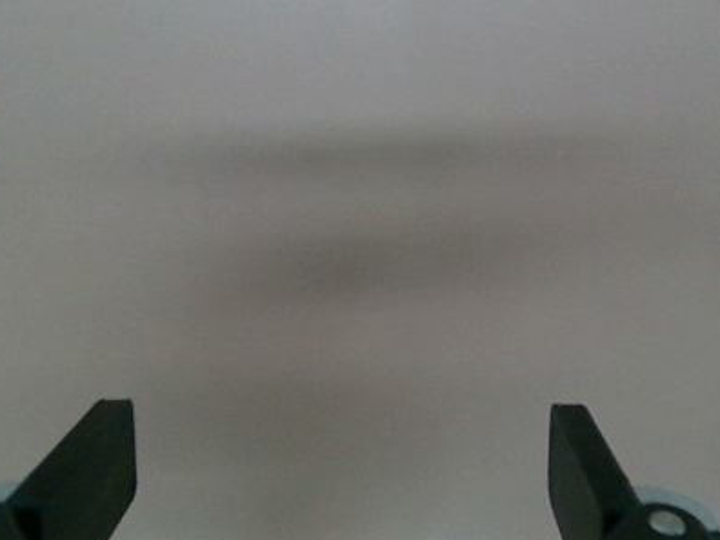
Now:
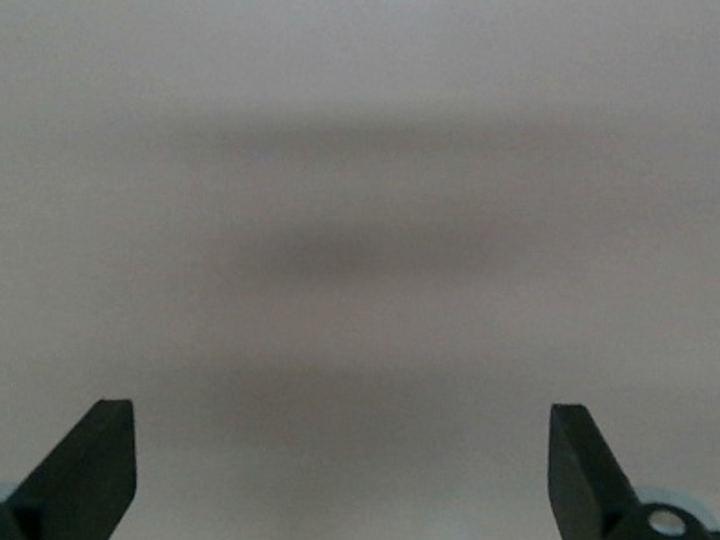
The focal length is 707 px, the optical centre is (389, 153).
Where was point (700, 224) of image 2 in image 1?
[676, 227]
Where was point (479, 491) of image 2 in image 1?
[466, 502]
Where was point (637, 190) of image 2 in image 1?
[611, 195]
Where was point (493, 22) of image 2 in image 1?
[461, 33]
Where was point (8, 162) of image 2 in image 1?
out of view
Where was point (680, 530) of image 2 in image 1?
on the gripper
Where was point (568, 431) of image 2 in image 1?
on the gripper
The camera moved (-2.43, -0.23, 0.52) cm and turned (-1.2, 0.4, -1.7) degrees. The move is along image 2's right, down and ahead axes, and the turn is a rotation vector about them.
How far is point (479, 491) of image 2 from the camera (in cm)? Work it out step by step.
Same point in image 1: (466, 502)
Lens distortion: small
With the camera's turn undone = (466, 502) rotated by (1.2, -0.4, 1.7) degrees = (450, 486)
Shift in x = 450 - 479 = -29 px
Pixels from centre = 450 - 389 = 61 px
Depth = (focal length * move right - pixels from centre * move ahead) / shift = (707 * (-2.43) - 61 * 0.52) / (-29) = (-1718.01 - 31.72) / (-29) = -1749.73 / (-29) = 60.3 cm
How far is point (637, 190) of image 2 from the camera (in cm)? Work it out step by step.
Same point in image 1: (611, 195)
Lens distortion: small
With the camera's turn undone = (611, 195) rotated by (1.2, -0.4, 1.7) degrees = (604, 187)
Shift in x = 604 - 637 = -33 px
Pixels from centre = 604 - 389 = 215 px
Depth = (focal length * move right - pixels from centre * move ahead) / shift = (707 * (-2.43) - 215 * 0.52) / (-33) = (-1718.01 - 111.8) / (-33) = -1829.81 / (-33) = 55.4 cm
